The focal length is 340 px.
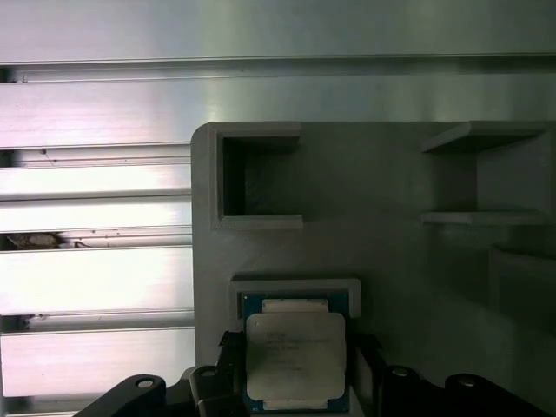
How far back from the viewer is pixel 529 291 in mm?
142

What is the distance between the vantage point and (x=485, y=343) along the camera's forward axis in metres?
0.165

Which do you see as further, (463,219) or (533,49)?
(533,49)

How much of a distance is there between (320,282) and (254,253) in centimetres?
3.3

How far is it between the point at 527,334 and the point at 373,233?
9.1 centimetres

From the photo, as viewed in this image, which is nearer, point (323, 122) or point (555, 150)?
point (555, 150)

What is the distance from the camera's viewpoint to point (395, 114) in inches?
6.49

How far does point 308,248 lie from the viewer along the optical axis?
0.525ft

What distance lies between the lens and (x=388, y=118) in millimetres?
165

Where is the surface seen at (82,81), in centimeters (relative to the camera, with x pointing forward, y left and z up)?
(16.2, 9.3, 6.3)

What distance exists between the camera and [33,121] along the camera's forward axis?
0.529ft

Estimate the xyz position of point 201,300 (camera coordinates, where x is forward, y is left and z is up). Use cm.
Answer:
(15.9, 3.5, -4.1)

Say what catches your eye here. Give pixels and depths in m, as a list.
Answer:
- grey tray (390, 261): 0.161 m

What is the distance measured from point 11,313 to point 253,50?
0.563 feet

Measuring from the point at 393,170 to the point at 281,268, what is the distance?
0.070 m

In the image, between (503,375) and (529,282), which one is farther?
(503,375)

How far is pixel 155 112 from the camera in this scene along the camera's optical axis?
0.162m

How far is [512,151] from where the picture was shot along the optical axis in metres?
0.137
